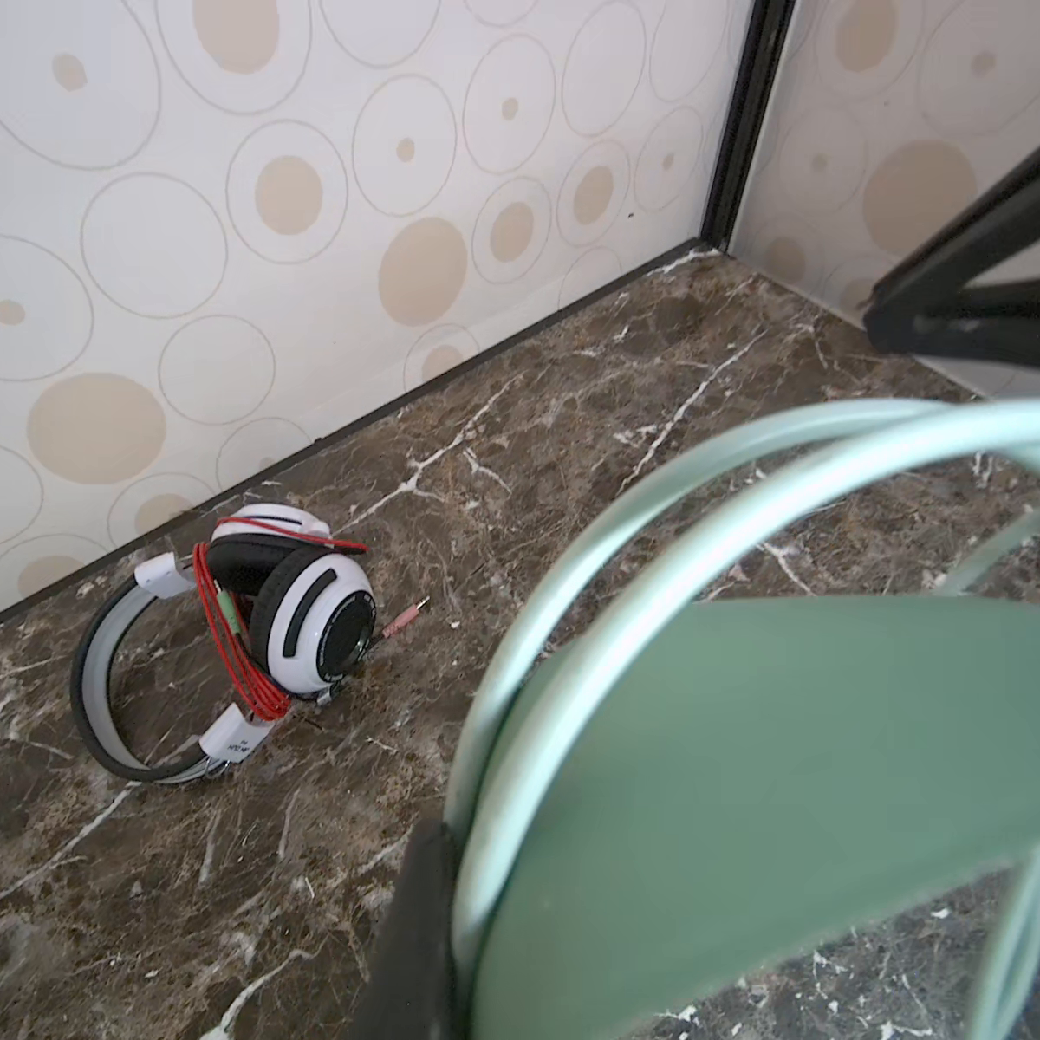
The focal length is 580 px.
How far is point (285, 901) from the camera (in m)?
0.38
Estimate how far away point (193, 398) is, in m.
0.54
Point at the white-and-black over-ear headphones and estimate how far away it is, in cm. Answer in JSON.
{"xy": [272, 557], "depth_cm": 42.2}
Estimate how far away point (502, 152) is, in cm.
56.0
